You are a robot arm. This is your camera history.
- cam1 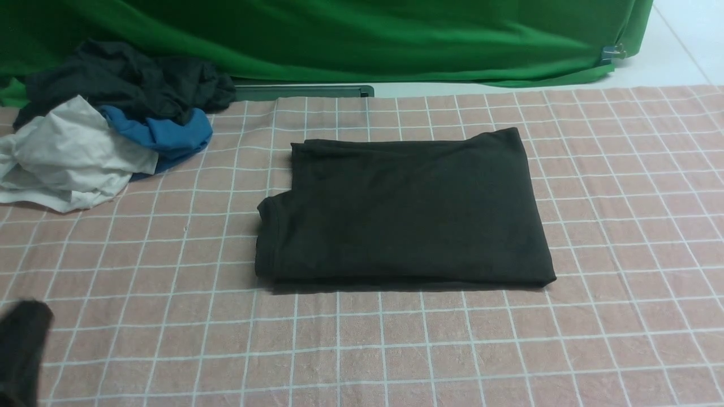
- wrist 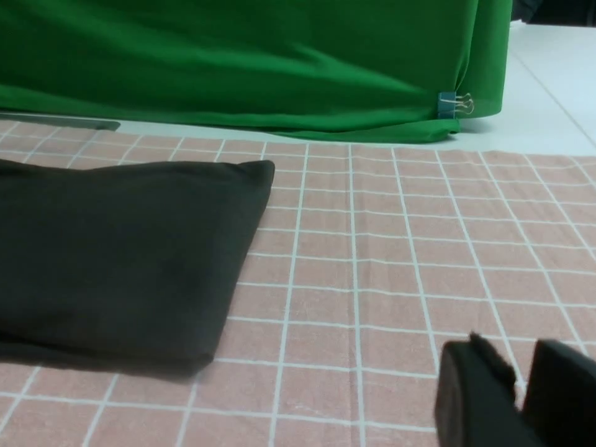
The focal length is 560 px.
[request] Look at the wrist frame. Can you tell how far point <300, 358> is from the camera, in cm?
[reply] 35.4
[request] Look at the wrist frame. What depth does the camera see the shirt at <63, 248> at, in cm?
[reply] 40.3
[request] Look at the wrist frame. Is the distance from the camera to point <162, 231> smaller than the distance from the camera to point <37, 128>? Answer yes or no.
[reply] yes
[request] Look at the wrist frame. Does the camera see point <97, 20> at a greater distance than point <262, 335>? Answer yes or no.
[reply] yes
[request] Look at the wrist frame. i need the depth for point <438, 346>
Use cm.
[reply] 36.8
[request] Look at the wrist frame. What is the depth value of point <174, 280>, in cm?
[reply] 37.9
